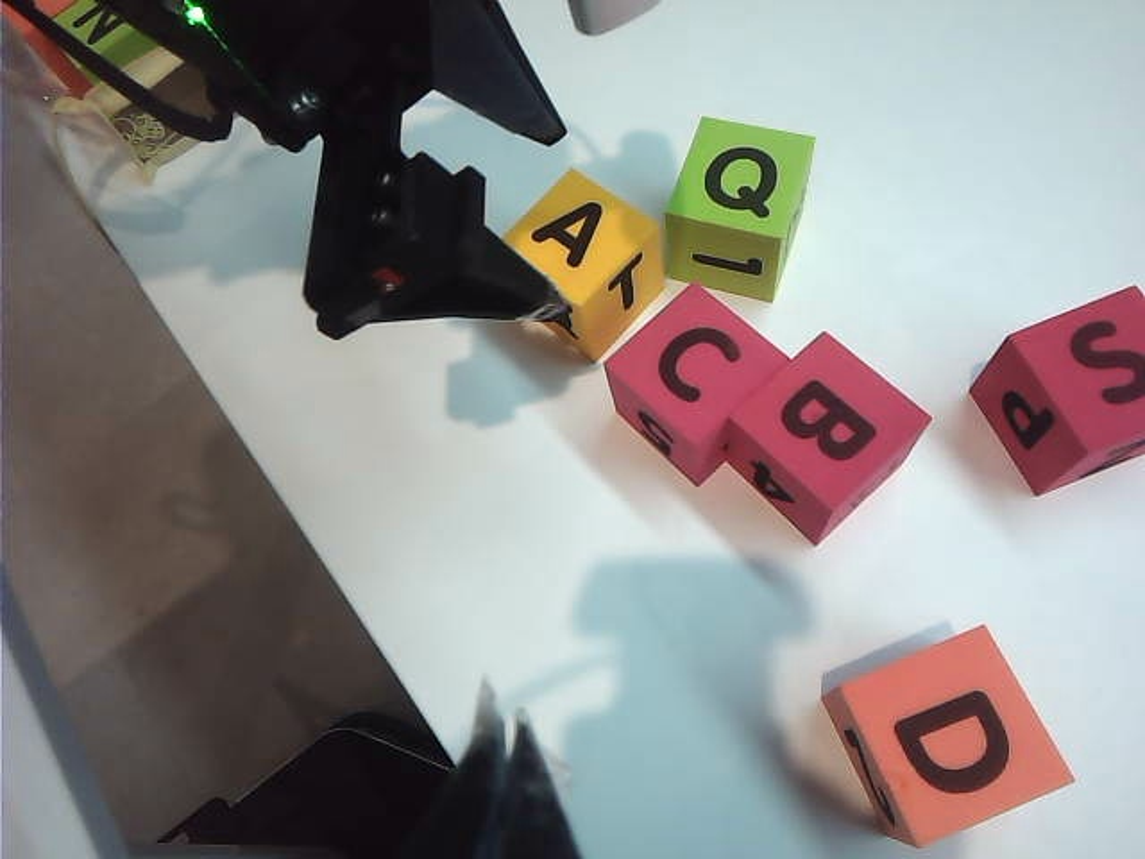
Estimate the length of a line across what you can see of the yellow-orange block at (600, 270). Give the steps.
Real size ≈ 6.6 cm
Edge pixels: (532, 208), (642, 308)
Size in pixels = √((642 − 532)² + (308 − 208)²) = 149 px
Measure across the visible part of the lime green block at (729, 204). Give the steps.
Real size ≈ 5.2 cm
Edge pixels: (674, 192), (796, 220)
Size in pixels = √((796 − 674)² + (220 − 192)²) = 125 px
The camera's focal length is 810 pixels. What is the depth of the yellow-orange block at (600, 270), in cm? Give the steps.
Distance = focal length × real size / size in pixels = 810 × 6.6 / 149 = 35.9 cm
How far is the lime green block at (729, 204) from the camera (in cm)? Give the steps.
Distance = focal length × real size / size in pixels = 810 × 5.2 / 125 = 33.7 cm
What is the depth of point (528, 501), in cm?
35.4
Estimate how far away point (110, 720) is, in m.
1.13
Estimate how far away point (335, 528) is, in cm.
36.4
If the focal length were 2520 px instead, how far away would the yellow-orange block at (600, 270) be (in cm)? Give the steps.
Distance = focal length × real size / size in pixels = 2520 × 6.6 / 149 = 111.6 cm
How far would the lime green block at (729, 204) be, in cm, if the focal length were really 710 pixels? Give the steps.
Distance = focal length × real size / size in pixels = 710 × 5.2 / 125 = 29.5 cm
